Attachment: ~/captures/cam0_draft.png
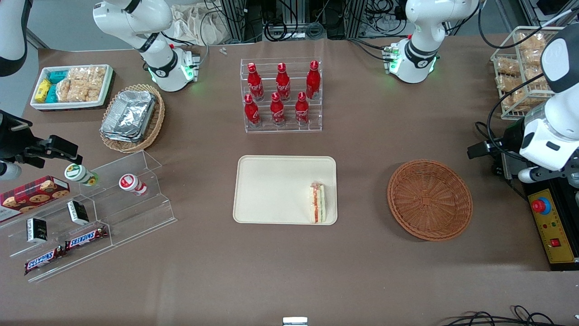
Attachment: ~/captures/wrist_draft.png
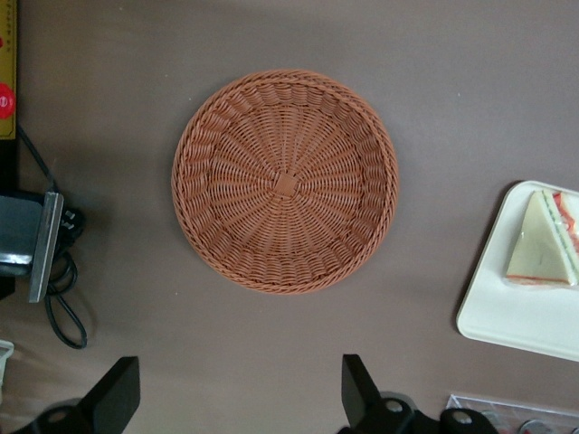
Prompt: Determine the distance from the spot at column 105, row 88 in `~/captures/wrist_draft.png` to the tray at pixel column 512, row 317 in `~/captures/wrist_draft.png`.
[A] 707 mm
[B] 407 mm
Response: [A] 707 mm

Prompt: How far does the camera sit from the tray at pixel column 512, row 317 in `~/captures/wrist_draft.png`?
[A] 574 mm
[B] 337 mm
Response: [A] 574 mm

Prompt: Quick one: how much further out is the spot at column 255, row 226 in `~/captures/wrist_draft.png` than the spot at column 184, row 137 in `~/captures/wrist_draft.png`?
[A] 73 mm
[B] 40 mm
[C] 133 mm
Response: [A] 73 mm

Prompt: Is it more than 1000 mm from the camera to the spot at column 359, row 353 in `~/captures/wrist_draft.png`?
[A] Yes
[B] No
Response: [B] No

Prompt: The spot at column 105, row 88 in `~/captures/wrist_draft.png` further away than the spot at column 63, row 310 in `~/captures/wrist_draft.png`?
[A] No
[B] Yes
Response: [A] No

